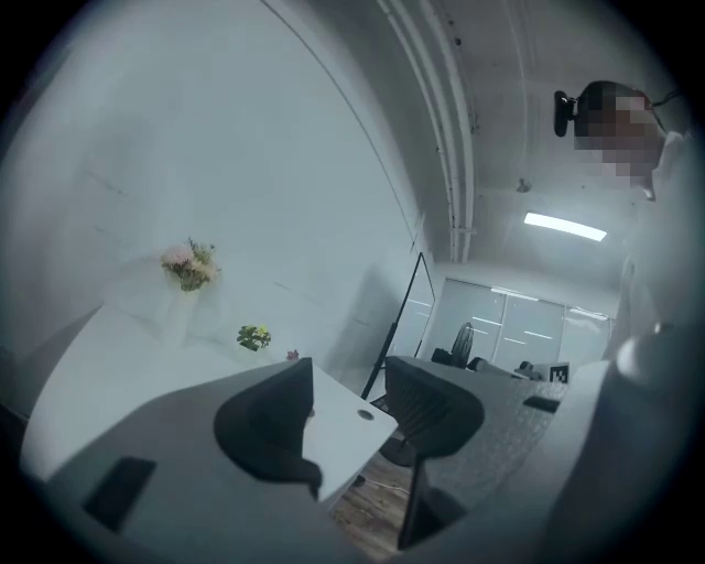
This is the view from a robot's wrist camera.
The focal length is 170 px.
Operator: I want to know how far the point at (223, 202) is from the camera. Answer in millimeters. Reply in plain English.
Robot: The point at (223, 202) lies at roughly 455 millimeters from the camera.
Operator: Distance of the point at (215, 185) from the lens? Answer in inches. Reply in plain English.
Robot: The point at (215, 185) is at a depth of 16.5 inches.
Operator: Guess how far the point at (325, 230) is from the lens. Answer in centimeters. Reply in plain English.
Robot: The point at (325, 230) sits 85.2 centimeters from the camera.
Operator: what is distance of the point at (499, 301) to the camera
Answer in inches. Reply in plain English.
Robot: The camera is separated from the point at (499, 301) by 89.8 inches.
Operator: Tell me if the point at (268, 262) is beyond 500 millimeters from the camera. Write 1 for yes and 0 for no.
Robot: 1
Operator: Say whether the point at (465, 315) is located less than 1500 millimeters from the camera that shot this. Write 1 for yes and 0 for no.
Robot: 0
